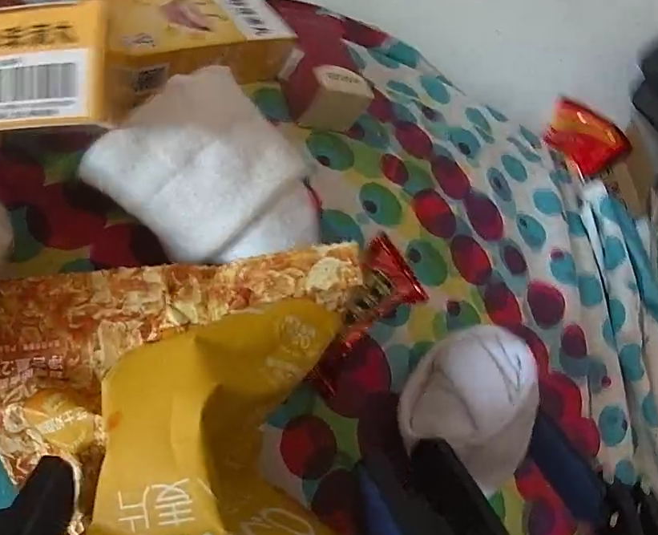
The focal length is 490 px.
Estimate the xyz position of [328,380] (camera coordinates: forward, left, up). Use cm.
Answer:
(18.0, 0.0, -4.2)

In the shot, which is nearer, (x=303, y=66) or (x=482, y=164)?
(x=303, y=66)

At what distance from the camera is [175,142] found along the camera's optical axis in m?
0.133

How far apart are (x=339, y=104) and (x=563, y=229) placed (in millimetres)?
173

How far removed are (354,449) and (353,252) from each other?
0.079m

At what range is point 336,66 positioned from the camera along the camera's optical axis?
22.2 centimetres

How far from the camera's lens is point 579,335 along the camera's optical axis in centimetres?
25.7

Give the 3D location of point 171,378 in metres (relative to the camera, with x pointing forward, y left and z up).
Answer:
(0.096, 0.032, -0.023)

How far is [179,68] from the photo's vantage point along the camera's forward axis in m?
0.191

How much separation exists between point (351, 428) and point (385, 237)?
7.7 cm

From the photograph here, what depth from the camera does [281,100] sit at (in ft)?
0.772

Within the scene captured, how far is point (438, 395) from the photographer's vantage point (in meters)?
0.169

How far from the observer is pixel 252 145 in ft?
0.475

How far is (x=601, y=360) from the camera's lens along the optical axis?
276 mm

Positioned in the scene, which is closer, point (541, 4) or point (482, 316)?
point (482, 316)

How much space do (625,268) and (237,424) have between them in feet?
0.985

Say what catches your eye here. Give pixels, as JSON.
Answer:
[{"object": "yellow snack packet", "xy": [220, 459]}]

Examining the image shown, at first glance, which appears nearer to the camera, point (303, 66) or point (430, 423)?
point (430, 423)
